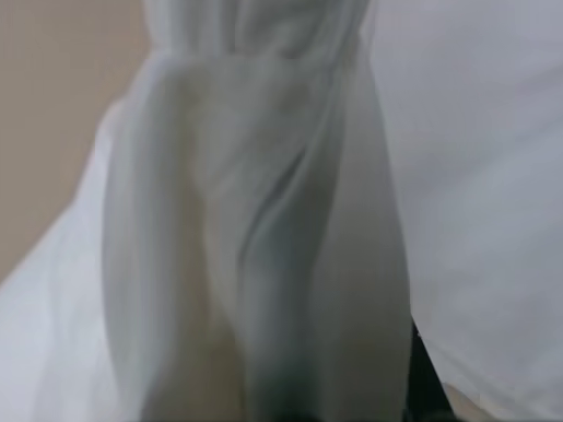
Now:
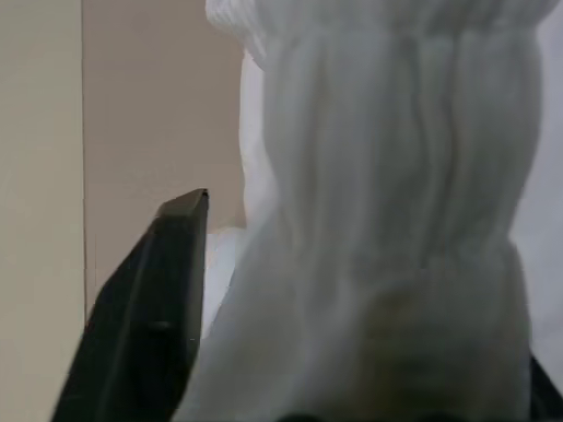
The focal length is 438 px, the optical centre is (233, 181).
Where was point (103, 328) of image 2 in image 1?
on the gripper
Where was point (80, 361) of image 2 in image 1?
on the gripper
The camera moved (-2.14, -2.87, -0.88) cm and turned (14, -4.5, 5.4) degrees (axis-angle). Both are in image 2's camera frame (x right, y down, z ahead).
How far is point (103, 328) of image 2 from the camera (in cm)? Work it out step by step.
In image 1: it moves with the camera, so can't triangulate
Estimated depth ≈ 6.6 cm
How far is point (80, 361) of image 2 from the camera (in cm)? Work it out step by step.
In image 1: it moves with the camera, so can't triangulate
Estimated depth ≈ 6.5 cm
